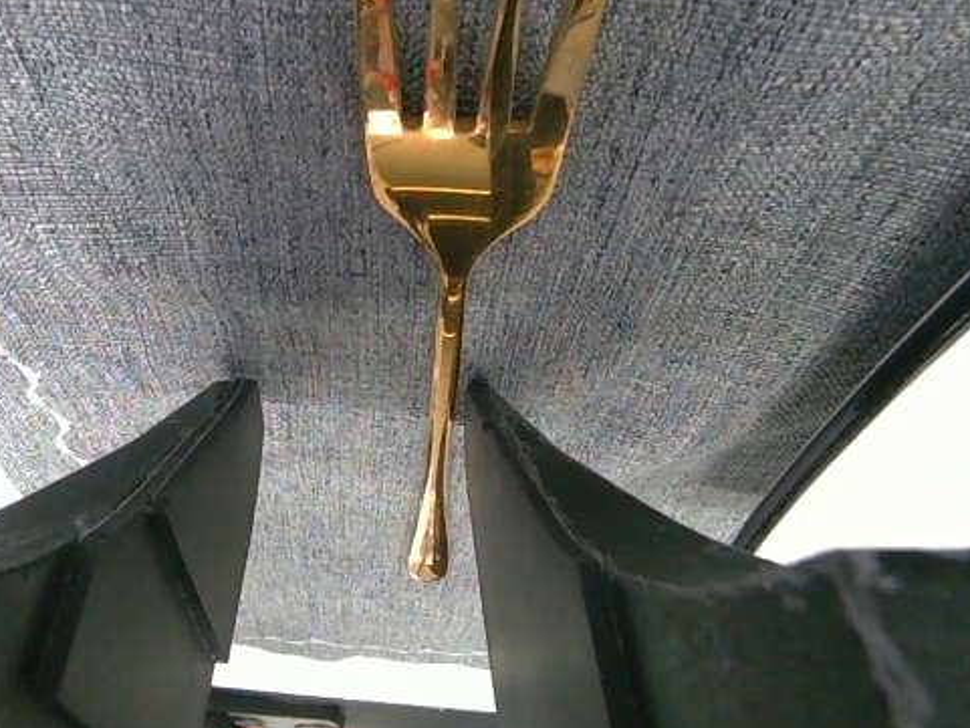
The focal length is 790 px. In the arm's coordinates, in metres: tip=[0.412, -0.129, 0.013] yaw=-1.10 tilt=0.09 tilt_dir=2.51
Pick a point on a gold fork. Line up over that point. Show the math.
Gold fork: at (462, 180)
Spot straight below the gripper: (359, 394)
Gap right in the picture ≈ 0.015 m
Gap up in the picture ≈ 0.062 m
Picture right, in the arm's axes = (cos(yaw), sin(yaw)) = (cos(-1.10), sin(-1.10)) = (0.454, -0.891)
Picture up, in the arm's axes = (-sin(yaw), cos(yaw)) = (0.891, 0.454)
Move = gap right × picture right + gap up × picture up = 0.015 × (0.454, -0.891) + 0.062 × (0.891, 0.454) = (0.062, 0.015) m
New position = tip + move = (0.412, -0.129) + (0.062, 0.015) = (0.474, -0.114) m
Length of the move = √(0.062² + 0.015²) = 0.064 m
Lined up before moving (within 0.02 m)? 0.064 ≥ 0.02, so no
